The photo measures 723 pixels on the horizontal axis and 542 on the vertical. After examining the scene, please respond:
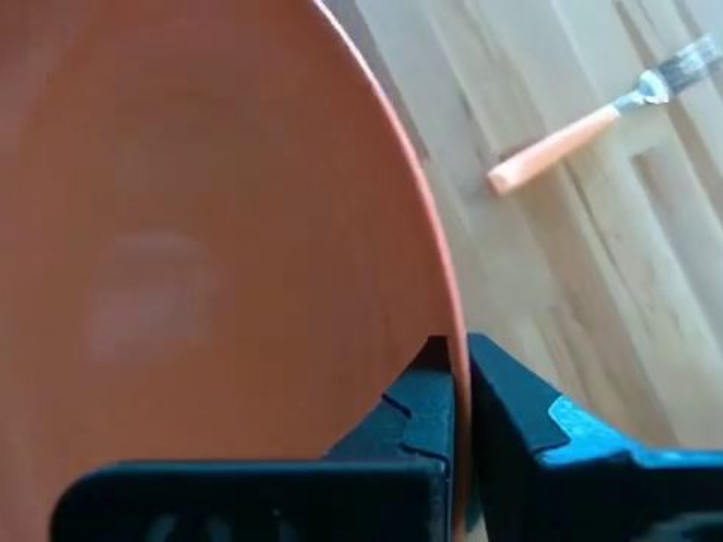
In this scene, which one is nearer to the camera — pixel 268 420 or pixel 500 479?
pixel 500 479

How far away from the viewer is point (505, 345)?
0.350 metres

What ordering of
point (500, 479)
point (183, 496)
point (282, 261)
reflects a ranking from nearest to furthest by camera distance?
1. point (183, 496)
2. point (500, 479)
3. point (282, 261)

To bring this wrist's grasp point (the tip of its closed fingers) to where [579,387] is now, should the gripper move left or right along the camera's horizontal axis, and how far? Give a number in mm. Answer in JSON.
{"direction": "right", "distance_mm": 139}

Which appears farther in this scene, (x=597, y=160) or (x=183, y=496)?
(x=597, y=160)

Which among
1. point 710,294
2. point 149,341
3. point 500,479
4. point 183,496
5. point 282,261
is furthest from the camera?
point 710,294

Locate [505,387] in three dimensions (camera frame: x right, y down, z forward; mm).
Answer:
(23, 19, 76)

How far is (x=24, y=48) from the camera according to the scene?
16.6 cm

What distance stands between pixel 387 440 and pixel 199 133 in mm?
120

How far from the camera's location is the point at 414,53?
0.364 m

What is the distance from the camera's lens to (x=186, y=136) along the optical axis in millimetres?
153

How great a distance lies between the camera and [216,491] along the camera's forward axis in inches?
1.39

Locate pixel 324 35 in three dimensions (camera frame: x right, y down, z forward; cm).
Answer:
(-0.8, -5.1, 10.8)

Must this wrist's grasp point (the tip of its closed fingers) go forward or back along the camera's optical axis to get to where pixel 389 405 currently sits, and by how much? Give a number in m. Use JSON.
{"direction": "back", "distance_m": 0.036}

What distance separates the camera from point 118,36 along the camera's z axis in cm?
15.5

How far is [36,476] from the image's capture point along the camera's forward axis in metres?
0.180

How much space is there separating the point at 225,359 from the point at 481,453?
97 mm

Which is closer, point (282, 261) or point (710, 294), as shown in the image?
point (282, 261)

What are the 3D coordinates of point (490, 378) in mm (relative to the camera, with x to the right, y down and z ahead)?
(22, 18, 80)

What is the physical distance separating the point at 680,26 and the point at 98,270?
423 mm

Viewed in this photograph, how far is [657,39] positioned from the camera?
352 mm

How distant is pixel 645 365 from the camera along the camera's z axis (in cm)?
34.2

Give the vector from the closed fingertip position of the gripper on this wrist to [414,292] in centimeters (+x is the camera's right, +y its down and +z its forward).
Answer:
(-0.9, -1.4, 0.3)

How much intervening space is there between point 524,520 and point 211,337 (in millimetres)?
118

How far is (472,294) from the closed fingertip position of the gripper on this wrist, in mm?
253

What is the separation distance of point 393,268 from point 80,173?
119 mm

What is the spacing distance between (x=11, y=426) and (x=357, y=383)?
0.442ft
